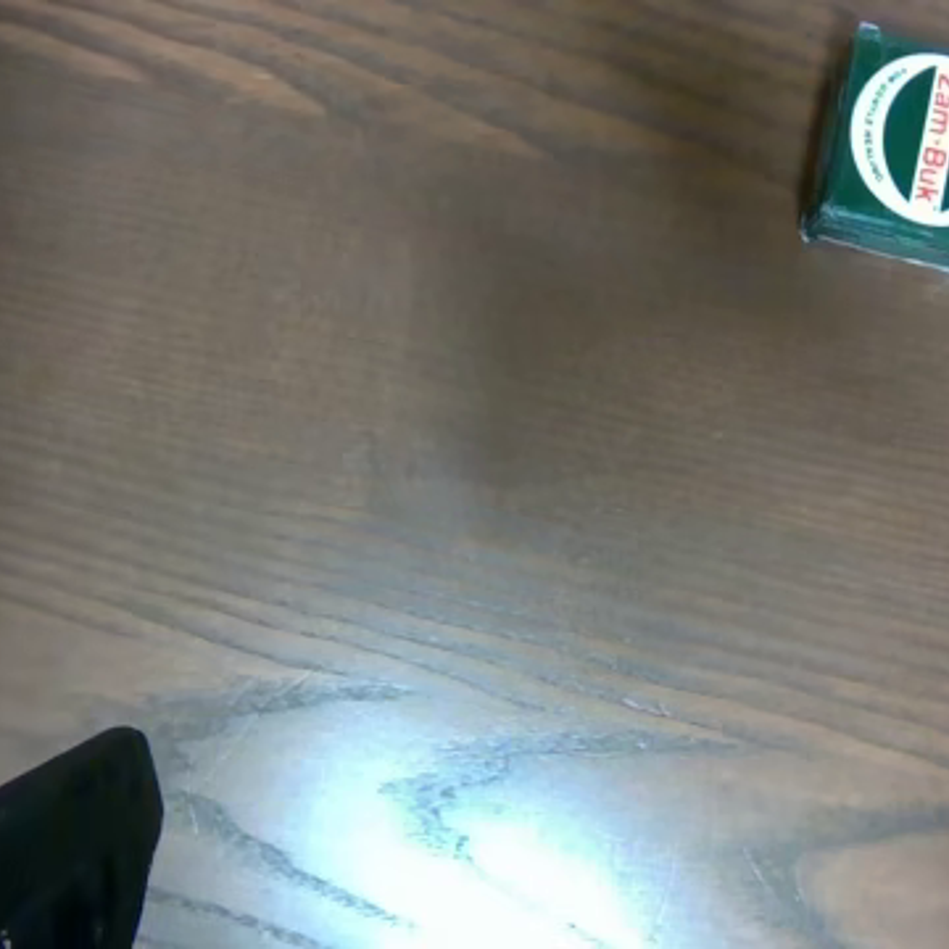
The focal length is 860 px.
Question: Determine the lateral and vertical displacement of the end effector required to align it with the dark green box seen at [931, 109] in the gripper frame.
[A] 11.7 centimeters to the left / 5.8 centimeters down
[B] 11.7 centimeters to the left / 5.8 centimeters up
[C] 11.7 centimeters to the right / 5.8 centimeters down
[D] 11.7 centimeters to the right / 5.8 centimeters up
Answer: D

Question: how far ahead along the gripper direction is the dark green box
[A] 41.0 centimeters
[B] 11.9 centimeters
[C] 76.0 centimeters
[D] 22.1 centimeters
Answer: D

